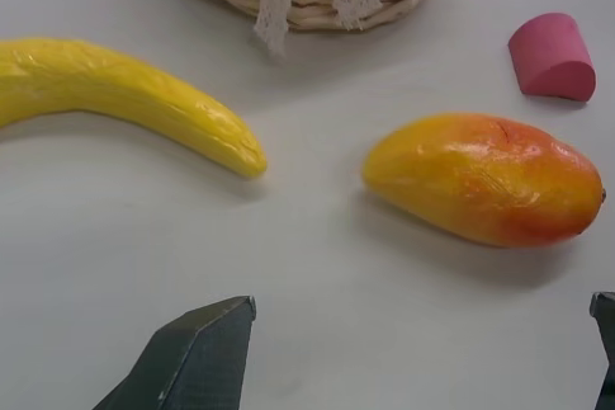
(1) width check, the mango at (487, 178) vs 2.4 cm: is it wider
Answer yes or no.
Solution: Yes.
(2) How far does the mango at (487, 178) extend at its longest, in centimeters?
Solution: 10.2 cm.
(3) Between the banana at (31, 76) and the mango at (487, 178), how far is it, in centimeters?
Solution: 20.7 cm.
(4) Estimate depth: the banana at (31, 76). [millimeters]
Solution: 223 mm.
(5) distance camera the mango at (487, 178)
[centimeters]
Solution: 21.3 cm.
